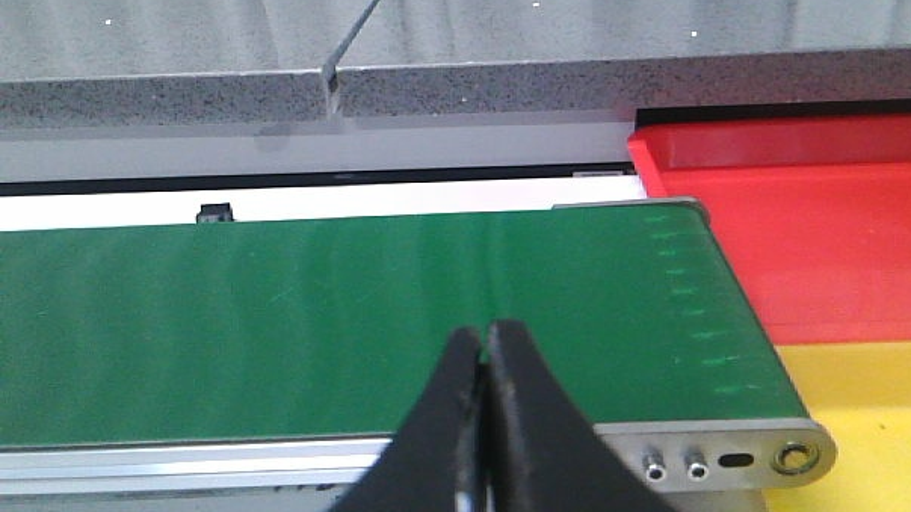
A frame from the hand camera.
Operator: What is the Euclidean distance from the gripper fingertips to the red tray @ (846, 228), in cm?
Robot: 43.3 cm away.
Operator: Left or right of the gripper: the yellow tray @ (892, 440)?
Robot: The answer is right.
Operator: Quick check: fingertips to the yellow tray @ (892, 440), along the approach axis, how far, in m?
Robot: Around 0.169 m to go.
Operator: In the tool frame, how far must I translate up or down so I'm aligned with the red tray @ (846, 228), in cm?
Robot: Shift 12.7 cm down.
